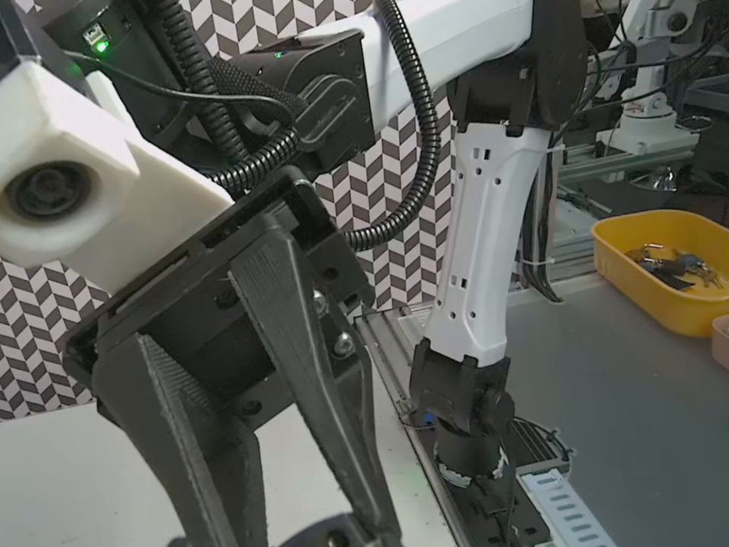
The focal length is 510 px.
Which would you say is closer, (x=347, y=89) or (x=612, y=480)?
(x=347, y=89)

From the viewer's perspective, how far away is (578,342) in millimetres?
746

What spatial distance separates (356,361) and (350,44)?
15.3 centimetres

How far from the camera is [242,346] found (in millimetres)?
167

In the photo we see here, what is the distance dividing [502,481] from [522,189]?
0.902 feet

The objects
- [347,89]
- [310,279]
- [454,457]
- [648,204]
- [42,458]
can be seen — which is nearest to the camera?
[310,279]

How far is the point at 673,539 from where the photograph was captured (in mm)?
503

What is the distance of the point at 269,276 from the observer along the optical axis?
14.5cm

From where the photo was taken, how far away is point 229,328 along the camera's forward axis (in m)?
0.162

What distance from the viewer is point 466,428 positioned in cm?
50.2

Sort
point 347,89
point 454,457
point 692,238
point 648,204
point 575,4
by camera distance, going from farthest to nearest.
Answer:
point 648,204, point 692,238, point 454,457, point 575,4, point 347,89

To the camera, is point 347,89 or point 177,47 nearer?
point 177,47

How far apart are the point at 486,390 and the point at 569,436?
0.170 m

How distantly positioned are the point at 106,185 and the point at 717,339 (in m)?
0.742

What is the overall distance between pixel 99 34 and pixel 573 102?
36.0cm

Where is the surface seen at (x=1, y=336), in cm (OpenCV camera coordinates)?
(-53.9, 9.2, 68.2)

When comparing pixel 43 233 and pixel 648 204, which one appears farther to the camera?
pixel 648 204

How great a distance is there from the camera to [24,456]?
0.603m

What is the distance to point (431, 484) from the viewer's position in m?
0.565

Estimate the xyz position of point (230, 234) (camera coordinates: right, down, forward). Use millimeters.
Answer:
(-42, -11, 155)

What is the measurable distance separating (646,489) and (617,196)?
78.2cm

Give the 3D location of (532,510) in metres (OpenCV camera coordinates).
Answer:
(0.150, 0.209, 0.523)

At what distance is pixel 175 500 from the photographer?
123 millimetres
